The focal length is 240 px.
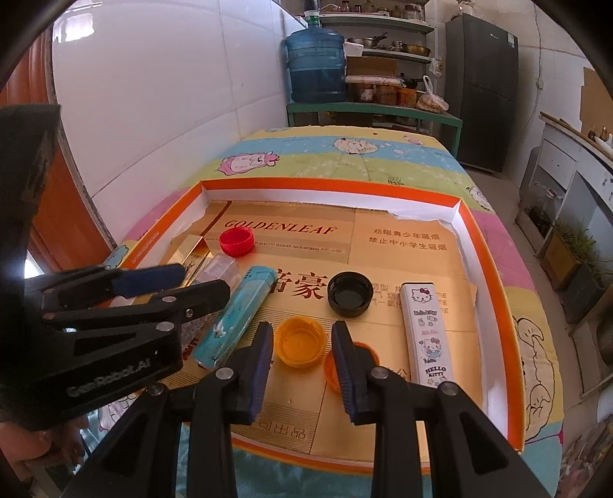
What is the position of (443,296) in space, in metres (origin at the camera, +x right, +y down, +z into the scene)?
(0.104, 0.022, 0.153)

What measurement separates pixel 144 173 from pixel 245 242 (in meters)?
0.250

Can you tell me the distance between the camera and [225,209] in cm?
26.1

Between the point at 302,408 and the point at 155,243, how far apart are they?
7.91 inches

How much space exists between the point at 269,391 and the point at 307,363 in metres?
0.029

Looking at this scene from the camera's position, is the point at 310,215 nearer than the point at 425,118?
Yes

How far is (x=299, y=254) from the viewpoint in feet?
0.640

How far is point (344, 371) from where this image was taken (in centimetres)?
8.5

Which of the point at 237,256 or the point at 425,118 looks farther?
the point at 425,118

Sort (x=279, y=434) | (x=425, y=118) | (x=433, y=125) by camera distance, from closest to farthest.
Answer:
(x=279, y=434), (x=425, y=118), (x=433, y=125)

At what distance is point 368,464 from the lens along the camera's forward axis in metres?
0.083

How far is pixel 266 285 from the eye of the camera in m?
0.162

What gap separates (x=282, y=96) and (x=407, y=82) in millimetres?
1479

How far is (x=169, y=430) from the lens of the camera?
5.3 cm

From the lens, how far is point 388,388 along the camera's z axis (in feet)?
0.224

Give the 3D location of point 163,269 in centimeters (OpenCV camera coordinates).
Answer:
(-10.4, 0.1, 15.1)

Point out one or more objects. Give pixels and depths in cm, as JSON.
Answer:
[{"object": "yellow-orange cap", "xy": [301, 347], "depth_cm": 13.6}, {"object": "green shelf", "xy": [374, 111], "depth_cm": 83.6}]

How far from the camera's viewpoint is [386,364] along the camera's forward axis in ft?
0.417
